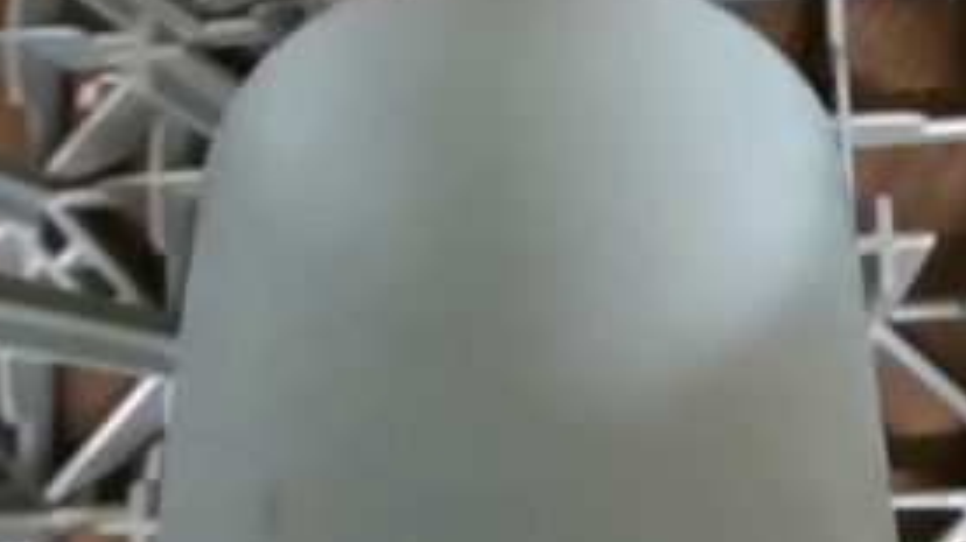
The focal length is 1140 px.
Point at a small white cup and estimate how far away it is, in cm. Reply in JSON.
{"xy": [526, 452], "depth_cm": 7.8}
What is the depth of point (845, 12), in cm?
24.1
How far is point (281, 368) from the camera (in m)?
0.085
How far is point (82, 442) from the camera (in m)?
0.269
